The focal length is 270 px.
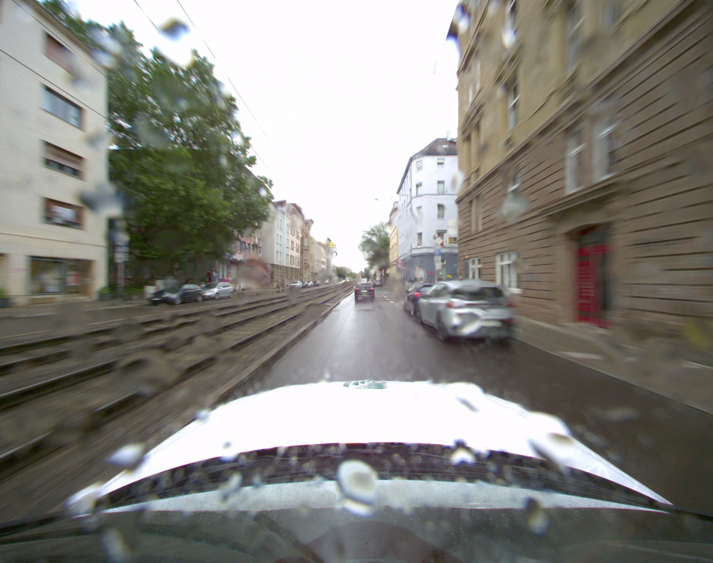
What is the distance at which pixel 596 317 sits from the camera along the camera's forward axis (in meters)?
7.36

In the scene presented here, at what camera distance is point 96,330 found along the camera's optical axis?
26.8ft

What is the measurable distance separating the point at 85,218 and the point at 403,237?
35.0 m

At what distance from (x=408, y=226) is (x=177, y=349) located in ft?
113

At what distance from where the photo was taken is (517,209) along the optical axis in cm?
1130

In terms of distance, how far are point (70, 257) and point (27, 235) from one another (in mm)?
2358

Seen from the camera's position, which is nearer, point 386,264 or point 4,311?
point 4,311

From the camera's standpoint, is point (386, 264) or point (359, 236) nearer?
point (386, 264)

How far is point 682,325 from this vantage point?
16.5ft

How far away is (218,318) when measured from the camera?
10.7 metres

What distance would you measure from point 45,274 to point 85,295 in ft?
9.16

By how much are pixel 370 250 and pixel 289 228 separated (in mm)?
24306

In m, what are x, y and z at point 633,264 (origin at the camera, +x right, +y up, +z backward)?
(6.13, 0.35, -6.02)

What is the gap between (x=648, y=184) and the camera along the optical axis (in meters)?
5.67

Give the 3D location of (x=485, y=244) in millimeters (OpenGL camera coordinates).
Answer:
(6287, 1777, -13471)

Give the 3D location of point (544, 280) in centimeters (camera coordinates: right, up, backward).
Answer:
(623, -1, -908)

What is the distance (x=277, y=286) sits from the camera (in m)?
50.8

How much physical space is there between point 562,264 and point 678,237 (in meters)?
3.10

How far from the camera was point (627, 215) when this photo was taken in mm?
6138

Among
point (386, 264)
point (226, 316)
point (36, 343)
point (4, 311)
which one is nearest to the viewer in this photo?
point (36, 343)

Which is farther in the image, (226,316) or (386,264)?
(386,264)

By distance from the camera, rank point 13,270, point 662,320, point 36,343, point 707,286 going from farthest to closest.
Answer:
point 13,270
point 36,343
point 662,320
point 707,286

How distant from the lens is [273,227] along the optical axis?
4871 centimetres
